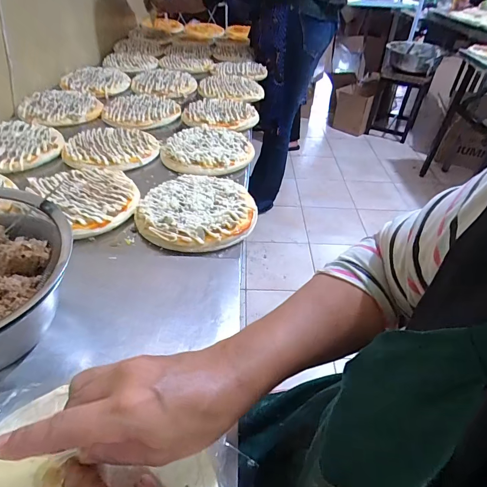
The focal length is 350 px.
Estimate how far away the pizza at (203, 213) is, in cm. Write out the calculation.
Endpoints: (134, 213), (257, 213)
True span ≈ 20.8 cm
Span in pixels = 257 − 134 = 123 px
Distance = focal length × true span ÷ span in pixels = 350 × 20.8 ÷ 123 = 59.2 cm
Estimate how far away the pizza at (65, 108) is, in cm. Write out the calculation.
Endpoints: (18, 106), (102, 111)
True span ≈ 21.6 cm
Span in pixels = √((102 − 18)² + (111 − 106)²) = 84 px
Distance = focal length × true span ÷ span in pixels = 350 × 21.6 ÷ 84 = 90.0 cm
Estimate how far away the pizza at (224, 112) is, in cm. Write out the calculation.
Endpoints: (183, 110), (259, 118)
True span ≈ 20.1 cm
Span in pixels = √((259 − 183)² + (118 − 110)²) = 76 px
Distance = focal length × true span ÷ span in pixels = 350 × 20.1 ÷ 76 = 92.6 cm
